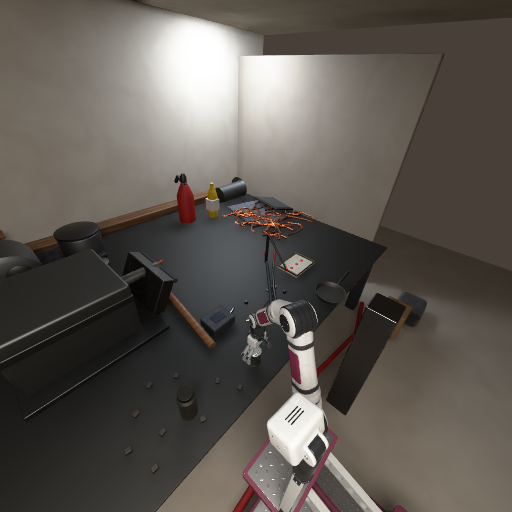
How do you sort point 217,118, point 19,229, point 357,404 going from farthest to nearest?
point 217,118
point 19,229
point 357,404

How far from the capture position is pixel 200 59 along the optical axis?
2.66m

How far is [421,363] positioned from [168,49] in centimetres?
372.7

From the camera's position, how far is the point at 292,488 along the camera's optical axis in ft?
2.15

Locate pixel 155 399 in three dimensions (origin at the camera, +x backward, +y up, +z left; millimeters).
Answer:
(-1108, -639, 447)

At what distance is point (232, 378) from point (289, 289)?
741 millimetres

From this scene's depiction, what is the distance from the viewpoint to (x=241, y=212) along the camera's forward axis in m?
2.68

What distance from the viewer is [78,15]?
6.100 feet

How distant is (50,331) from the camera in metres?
1.01

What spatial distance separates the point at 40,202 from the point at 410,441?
11.188 ft

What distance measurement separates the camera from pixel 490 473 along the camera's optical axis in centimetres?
156.8

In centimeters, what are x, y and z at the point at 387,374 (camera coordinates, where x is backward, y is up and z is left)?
(-208.1, -99.1, -110.0)

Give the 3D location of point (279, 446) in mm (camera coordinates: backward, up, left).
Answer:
(-518, -396, -49)

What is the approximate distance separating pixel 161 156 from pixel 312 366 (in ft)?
9.07

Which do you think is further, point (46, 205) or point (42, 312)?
point (46, 205)

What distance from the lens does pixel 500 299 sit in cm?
293.6

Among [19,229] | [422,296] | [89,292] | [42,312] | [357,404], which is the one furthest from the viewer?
[422,296]

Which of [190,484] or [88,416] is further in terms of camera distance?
[190,484]

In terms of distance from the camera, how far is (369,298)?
2832 millimetres

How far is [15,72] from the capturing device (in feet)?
5.73

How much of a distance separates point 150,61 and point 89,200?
143.0cm

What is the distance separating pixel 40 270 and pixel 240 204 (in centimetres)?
196.7

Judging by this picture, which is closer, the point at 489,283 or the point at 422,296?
the point at 422,296
